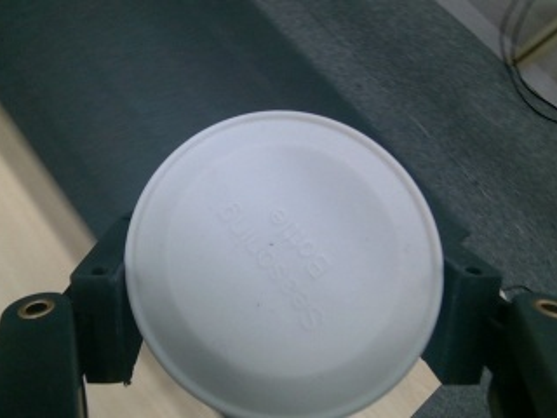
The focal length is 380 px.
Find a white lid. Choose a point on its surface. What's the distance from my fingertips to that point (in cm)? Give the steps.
Where the fingertips would meet: at (262, 230), depth: about 11.2 cm
White lid: at (286, 258), depth: about 8.2 cm
Forward = object depth - fingertip depth = 8.2 - 11.2 = -3.0 cm
Right of the fingertips: about 0.3 cm
Down from the fingertips: about 0.4 cm
Total distance = sqrt(forward^2 + right^2 + down^2) = sqrt((-3.0)^2 + 0.3^2 + 0.4^2) = 3.0 cm
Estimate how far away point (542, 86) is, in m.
1.370
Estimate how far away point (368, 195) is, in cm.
8.6
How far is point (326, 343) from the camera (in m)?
0.078
